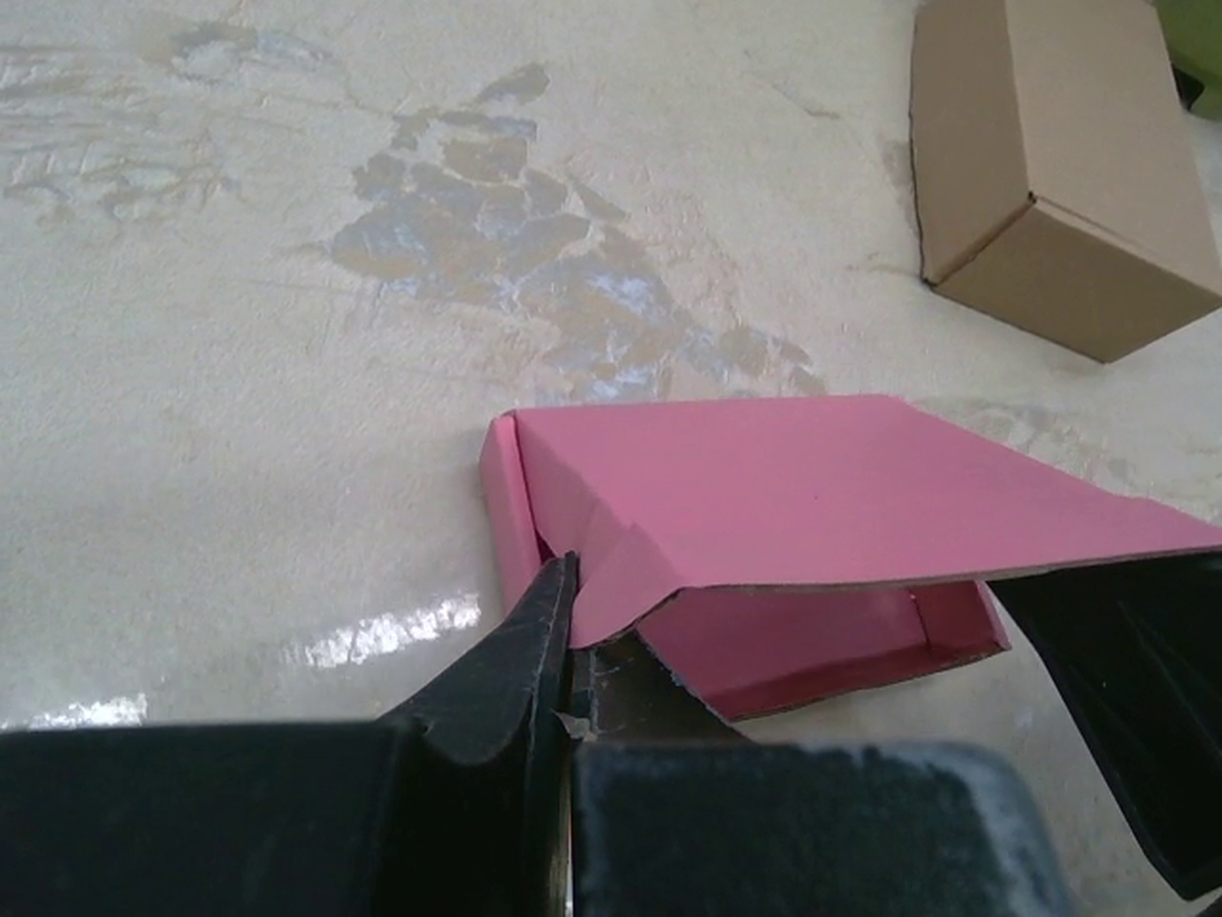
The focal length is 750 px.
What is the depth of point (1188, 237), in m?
0.273
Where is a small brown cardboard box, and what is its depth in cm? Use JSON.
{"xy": [1062, 211], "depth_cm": 25.2}
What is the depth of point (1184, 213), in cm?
27.9
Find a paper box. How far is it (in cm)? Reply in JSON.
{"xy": [795, 549], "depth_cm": 12.0}
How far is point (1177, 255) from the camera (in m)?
0.266
